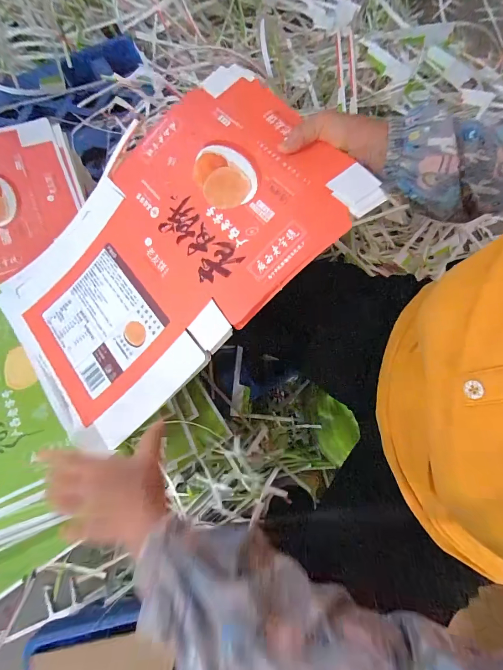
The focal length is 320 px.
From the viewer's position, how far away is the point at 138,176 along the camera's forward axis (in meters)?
0.432

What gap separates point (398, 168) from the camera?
36.3 cm

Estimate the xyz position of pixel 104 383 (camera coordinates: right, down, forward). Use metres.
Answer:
(-0.190, 0.062, 0.416)

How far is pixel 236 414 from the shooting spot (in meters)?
0.618

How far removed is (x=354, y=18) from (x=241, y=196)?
1051 mm

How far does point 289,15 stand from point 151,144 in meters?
0.989

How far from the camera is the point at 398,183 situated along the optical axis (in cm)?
37.4

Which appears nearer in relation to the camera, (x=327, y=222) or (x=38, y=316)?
(x=327, y=222)

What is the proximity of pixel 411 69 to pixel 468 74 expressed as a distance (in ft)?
0.394

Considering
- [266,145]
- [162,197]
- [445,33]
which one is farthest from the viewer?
[445,33]

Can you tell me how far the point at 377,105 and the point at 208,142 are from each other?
0.575 m

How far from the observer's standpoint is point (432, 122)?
0.337 m

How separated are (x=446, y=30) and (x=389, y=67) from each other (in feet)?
0.388

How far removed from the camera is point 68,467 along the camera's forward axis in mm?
325

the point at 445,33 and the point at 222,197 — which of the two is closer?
the point at 222,197

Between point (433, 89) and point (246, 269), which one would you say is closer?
point (246, 269)

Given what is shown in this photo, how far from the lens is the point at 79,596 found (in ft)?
2.109

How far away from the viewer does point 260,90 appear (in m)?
0.401

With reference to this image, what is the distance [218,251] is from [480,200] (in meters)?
0.306

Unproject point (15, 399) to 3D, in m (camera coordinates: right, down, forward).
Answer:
(-0.326, 0.089, 0.447)

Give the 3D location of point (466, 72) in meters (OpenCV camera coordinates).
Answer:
(0.466, -0.572, 0.687)

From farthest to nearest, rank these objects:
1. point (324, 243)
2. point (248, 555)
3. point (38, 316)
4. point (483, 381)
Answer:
point (38, 316) > point (324, 243) > point (248, 555) > point (483, 381)

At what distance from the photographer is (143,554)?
0.809ft
